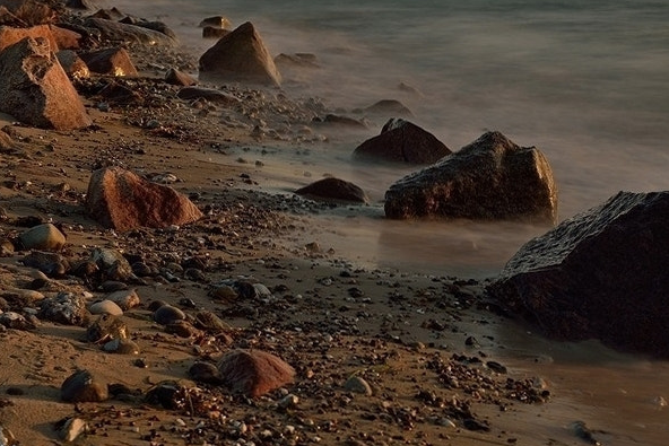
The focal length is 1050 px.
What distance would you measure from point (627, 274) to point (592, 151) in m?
5.40

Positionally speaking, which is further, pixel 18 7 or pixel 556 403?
pixel 18 7

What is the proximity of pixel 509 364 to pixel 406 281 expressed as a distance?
104cm

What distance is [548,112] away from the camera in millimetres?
12850

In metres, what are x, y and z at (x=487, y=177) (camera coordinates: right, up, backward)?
(1.00, 0.30, -6.80)

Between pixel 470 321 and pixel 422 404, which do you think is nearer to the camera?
pixel 422 404

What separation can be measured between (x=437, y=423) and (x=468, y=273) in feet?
7.06

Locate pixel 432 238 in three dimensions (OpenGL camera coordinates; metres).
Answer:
(0.60, -0.10, -6.37)

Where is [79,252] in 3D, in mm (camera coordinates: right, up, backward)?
(-1191, -137, -4951)

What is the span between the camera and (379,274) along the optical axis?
548cm

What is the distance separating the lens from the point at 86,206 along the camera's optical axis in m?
5.61

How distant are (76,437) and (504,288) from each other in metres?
2.69

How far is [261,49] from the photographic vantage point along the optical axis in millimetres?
13370

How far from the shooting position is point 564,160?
962 centimetres

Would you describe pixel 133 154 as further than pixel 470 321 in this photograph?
Yes

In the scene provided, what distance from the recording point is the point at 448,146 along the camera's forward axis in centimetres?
983

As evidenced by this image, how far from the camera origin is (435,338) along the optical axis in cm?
468

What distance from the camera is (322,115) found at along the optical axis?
10864mm

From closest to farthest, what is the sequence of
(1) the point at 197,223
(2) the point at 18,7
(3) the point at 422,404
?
1. (3) the point at 422,404
2. (1) the point at 197,223
3. (2) the point at 18,7

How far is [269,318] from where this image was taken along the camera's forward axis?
14.9 ft

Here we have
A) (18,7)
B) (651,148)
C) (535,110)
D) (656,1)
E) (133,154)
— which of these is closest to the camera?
(133,154)

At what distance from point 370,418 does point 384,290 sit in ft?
5.36

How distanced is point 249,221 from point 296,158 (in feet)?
8.13
